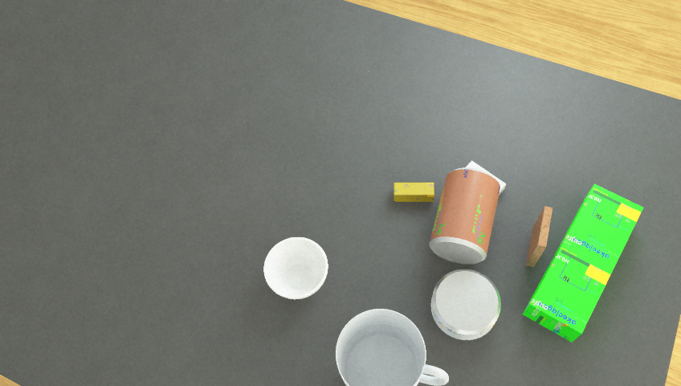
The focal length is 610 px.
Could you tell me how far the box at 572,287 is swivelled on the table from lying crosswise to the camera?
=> about 57 degrees
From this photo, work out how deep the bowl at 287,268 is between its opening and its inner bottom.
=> about 0.04 m
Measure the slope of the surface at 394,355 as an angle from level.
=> about 0 degrees
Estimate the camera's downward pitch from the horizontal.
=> about 63 degrees
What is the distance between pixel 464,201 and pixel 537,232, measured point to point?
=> about 0.10 m
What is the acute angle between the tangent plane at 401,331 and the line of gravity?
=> about 5 degrees
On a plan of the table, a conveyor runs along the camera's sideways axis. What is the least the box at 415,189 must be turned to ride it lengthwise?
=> about 2 degrees
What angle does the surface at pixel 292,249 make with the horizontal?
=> about 61 degrees
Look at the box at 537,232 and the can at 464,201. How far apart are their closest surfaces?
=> about 0.06 m
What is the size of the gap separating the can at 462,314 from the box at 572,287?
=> about 0.03 m
